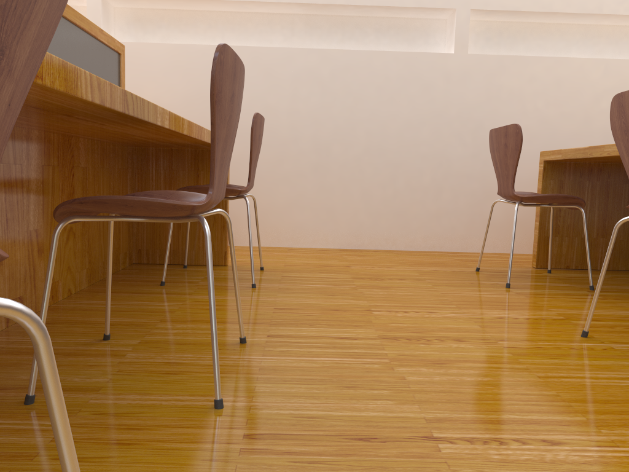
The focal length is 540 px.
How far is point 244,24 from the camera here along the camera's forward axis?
136 inches

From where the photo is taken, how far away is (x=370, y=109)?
332 centimetres

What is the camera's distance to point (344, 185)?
133 inches

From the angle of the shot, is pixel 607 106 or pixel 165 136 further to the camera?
pixel 607 106

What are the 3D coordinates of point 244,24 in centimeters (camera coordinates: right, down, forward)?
(-44, -134, 346)

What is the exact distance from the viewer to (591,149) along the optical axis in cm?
232

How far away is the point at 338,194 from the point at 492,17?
1.47 m

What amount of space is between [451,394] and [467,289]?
116 cm

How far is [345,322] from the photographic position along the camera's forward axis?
5.48 feet

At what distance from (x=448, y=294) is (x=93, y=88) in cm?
159

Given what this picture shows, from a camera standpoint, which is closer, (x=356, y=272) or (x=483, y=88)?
(x=356, y=272)

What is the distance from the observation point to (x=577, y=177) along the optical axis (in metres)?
2.80

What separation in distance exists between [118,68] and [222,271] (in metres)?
1.03

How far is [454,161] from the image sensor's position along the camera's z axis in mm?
3360

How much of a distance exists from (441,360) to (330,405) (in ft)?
1.32

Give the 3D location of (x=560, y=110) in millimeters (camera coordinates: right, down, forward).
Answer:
(1506, -769, 3336)

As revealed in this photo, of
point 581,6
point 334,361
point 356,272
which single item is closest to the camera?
point 334,361

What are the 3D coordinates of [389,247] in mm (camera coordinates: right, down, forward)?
(467, 71, 3410)

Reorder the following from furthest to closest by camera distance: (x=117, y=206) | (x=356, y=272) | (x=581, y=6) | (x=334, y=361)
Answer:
(x=581, y=6)
(x=356, y=272)
(x=334, y=361)
(x=117, y=206)

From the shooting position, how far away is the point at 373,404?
42.3 inches

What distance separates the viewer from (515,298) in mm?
2089

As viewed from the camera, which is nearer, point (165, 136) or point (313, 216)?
point (165, 136)

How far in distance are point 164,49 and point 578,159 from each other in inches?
93.3
